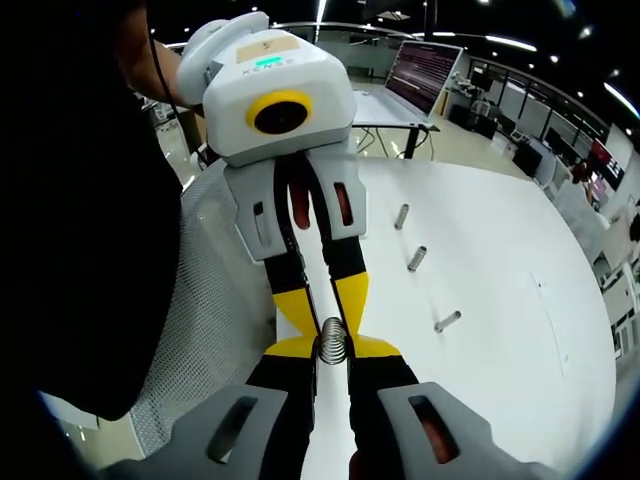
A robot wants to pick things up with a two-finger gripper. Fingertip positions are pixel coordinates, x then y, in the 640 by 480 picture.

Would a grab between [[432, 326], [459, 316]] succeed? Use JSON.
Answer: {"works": true}

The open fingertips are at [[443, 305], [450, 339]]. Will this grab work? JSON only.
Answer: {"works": true}

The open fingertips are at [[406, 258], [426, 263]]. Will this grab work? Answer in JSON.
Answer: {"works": true}

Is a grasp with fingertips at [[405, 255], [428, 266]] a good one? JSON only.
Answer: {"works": true}

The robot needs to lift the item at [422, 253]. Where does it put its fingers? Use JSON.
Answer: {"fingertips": [[401, 251], [432, 268]]}

